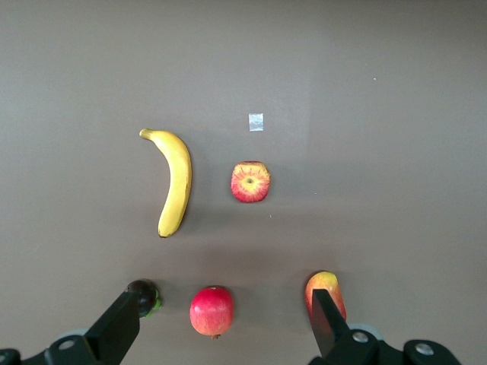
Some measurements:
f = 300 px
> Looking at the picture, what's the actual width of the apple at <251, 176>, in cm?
Approximately 6.1 cm
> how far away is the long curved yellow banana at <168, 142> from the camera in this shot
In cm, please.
Approximately 49.0 cm
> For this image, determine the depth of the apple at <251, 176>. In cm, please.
Approximately 46.1 cm
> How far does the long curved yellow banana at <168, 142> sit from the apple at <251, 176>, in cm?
Approximately 15.2 cm
